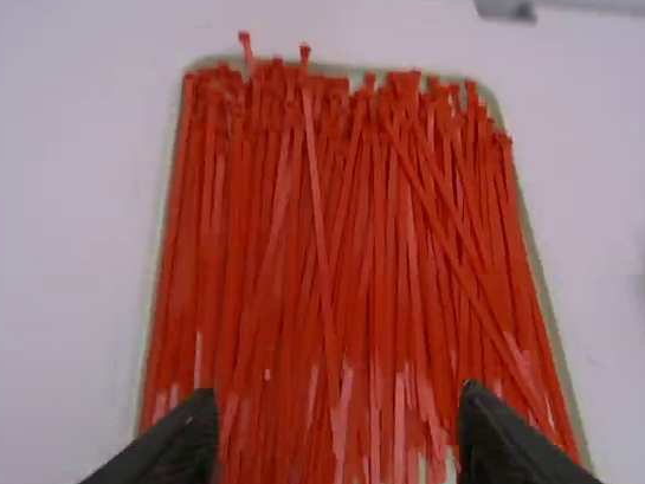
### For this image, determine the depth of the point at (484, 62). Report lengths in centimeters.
around 43.3 centimeters

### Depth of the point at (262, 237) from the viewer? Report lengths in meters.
around 0.307 meters

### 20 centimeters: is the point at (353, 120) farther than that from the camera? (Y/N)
Y

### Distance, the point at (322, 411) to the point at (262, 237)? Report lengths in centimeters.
around 11.6 centimeters

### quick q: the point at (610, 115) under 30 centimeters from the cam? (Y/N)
N

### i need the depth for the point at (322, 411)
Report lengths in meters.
around 0.265 meters

